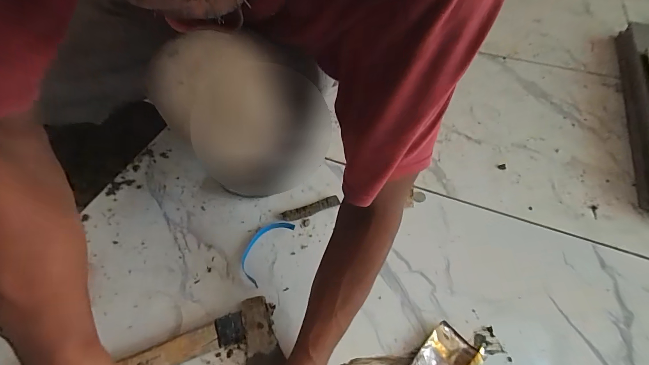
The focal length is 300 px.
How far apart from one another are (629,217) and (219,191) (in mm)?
737

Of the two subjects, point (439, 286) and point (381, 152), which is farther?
point (439, 286)

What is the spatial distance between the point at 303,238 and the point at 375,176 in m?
0.296

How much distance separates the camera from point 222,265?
0.506 meters

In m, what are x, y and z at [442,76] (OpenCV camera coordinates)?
(0.080, -0.072, 0.207)

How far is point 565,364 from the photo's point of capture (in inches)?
16.06

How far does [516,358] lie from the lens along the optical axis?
1.364ft

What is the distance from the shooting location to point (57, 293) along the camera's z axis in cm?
22.7

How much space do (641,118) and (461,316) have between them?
1.939ft

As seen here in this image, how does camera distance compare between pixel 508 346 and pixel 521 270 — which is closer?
pixel 508 346

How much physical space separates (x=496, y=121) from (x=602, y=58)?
41.0cm

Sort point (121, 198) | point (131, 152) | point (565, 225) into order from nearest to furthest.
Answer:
point (565, 225)
point (121, 198)
point (131, 152)

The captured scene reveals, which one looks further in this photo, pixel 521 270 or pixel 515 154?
pixel 515 154

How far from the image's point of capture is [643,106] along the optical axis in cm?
64.2

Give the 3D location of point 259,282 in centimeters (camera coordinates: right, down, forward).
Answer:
(-10.4, 16.1, 48.7)

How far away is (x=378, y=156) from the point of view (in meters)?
0.256

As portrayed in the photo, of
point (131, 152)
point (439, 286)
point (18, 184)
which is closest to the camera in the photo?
point (18, 184)

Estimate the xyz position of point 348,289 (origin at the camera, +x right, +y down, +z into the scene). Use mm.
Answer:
(26, 117, 332)

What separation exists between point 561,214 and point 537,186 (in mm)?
62

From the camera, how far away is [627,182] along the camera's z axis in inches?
22.87

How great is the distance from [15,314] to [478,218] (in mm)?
591

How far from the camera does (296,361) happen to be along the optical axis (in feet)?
1.198

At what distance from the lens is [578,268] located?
1.608ft
